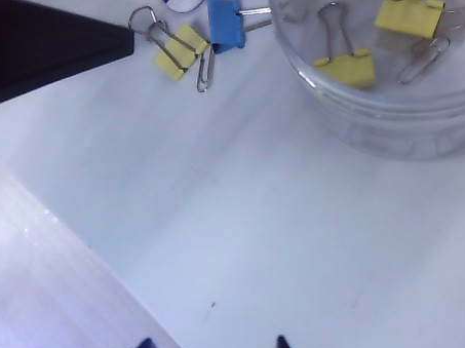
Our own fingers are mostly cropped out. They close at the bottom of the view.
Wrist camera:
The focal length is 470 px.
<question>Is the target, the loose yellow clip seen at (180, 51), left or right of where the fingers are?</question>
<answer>left</answer>
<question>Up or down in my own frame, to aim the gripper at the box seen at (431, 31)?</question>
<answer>up</answer>
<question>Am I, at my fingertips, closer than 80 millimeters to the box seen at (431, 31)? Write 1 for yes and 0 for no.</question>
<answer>0</answer>
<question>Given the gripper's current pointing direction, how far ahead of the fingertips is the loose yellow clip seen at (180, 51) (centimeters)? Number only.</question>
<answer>17.0</answer>
